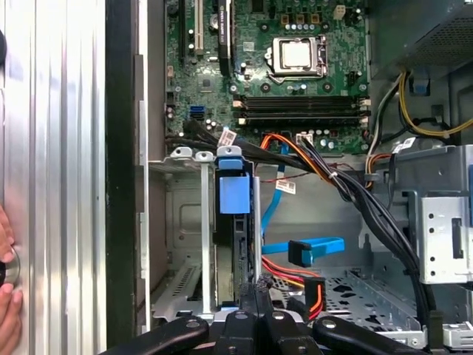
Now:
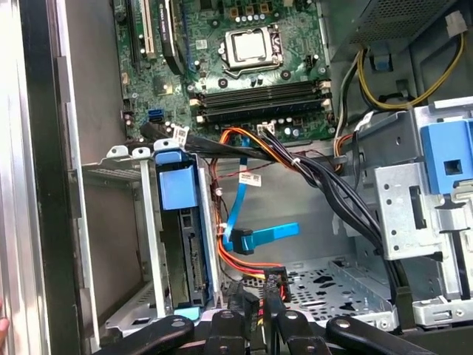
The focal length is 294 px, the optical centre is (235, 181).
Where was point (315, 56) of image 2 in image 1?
[359, 73]
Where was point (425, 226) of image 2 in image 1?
[461, 256]
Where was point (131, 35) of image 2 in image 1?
[182, 30]
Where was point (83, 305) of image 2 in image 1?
[139, 294]
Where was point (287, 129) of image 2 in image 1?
[323, 141]
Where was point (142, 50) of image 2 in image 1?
[190, 45]
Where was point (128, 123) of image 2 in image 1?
[169, 116]
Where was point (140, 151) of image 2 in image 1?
[203, 155]
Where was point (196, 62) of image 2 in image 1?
[243, 64]
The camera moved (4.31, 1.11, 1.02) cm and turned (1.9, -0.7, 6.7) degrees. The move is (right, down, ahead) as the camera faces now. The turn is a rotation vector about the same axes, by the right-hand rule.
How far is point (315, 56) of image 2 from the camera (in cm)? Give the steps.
In image 1: (359, 73)
Lens distortion: small
Corrected for the turn = (359, 73) rotated by (-1.9, 0.7, -6.7) degrees = (349, 70)
Parallax in x = 349 - 315 = 34 px
Pixels from centre = 349 - 235 = 114 px
Depth = (focal length × move right - pixels from centre × move ahead) / parallax = (294 × 4.31 - 114 × 1.02) / 34 = (1267.14 - 116.28) / 34 = 1150.86 / 34 = 33.8 cm
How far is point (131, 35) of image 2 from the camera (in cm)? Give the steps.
In image 1: (182, 30)
Lens distortion: small
Corrected for the turn = (182, 30) rotated by (-1.9, 0.7, -6.7) degrees = (170, 49)
Parallax in x = 170 - 131 = 39 px
Pixels from centre = 170 - 235 = -65 px
Depth = (focal length × move right - pixels from centre × move ahead) / parallax = (294 × 4.31 - (-65) × 1.02) / 39 = (1267.14 - (-66.3)) / 39 = 1333.44 / 39 = 34.2 cm
